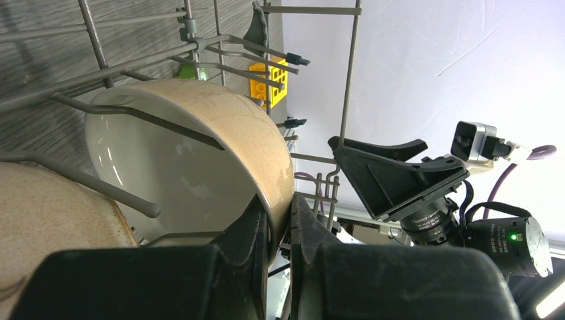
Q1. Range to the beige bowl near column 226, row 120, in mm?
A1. 111

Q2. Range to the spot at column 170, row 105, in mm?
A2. 105

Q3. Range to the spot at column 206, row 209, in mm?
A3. 181

